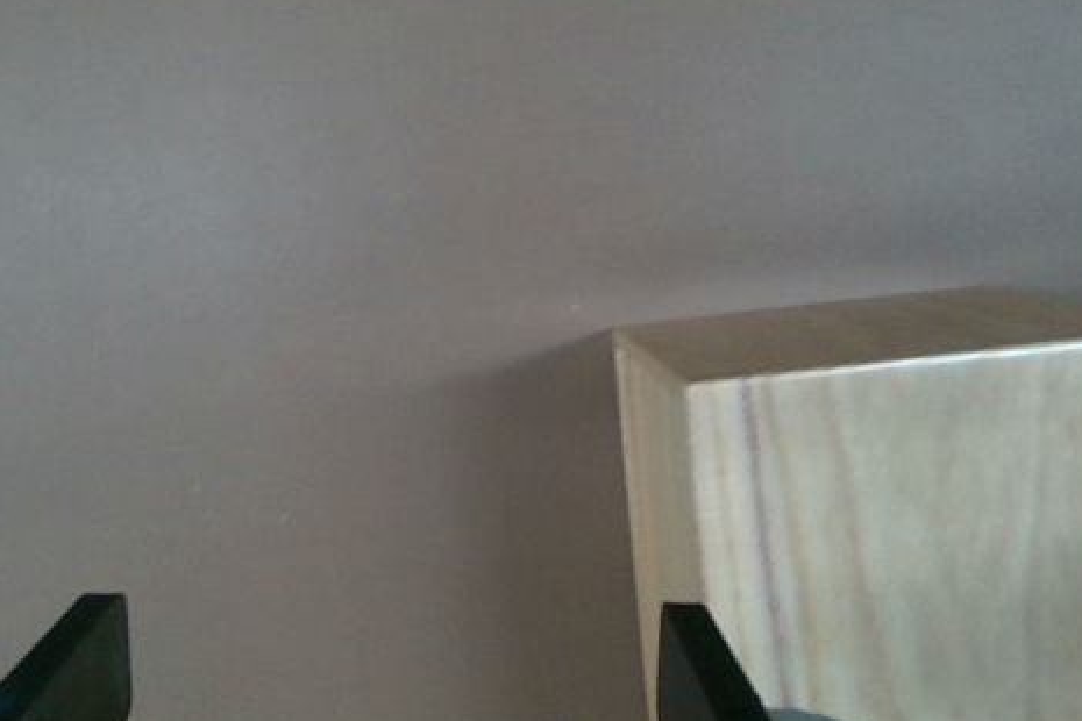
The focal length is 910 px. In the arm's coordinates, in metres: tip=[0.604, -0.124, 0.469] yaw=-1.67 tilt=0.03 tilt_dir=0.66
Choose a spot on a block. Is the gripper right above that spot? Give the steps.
Block: at (917, 496)
Going straight down, the gripper lands at: (452, 356)
Gap right in the image ≈ 0.228 m
Gap up in the image ≈ -0.048 m
Image right, in the arm's axes = (cos(yaw), sin(yaw)) = (cos(-1.67), sin(-1.67)) = (-0.099, -0.995)
Image up, in the arm's axes = (-sin(yaw), cos(yaw)) = (0.995, -0.099)
Move = gap right · image right + gap up · image up = 0.228 · (-0.099, -0.995) + (-0.048) · (0.995, -0.099) = (-0.070, -0.222) m
Goal = tip + move = (0.604, -0.124) + (-0.070, -0.222) = (0.534, -0.346) m
Distance to move = √((-0.070)² + (-0.222)²) = 0.233 m
Lined up (within 0.02 m)? 0.233 ≥ 0.02, so no
